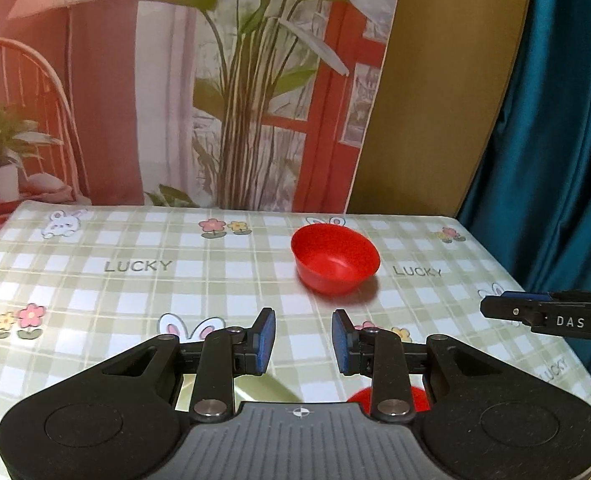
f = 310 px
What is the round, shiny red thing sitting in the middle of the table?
It's a red bowl.

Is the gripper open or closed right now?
The gripper is open, with a gap between its two fingers.

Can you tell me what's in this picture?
A black robot gripper is held over a table with a checked cloth decorated with bunnies and flowers, with a red bowl on it, a printed room scene behind and a teal curtain to the right.

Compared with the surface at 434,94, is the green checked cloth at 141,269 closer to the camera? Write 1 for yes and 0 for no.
1

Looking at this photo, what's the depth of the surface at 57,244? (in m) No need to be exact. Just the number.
0.34

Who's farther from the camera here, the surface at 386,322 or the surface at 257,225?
surface at 257,225

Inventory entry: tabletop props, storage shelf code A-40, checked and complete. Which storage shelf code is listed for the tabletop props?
The storage shelf code is A-40.

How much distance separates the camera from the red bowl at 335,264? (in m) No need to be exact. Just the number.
0.41

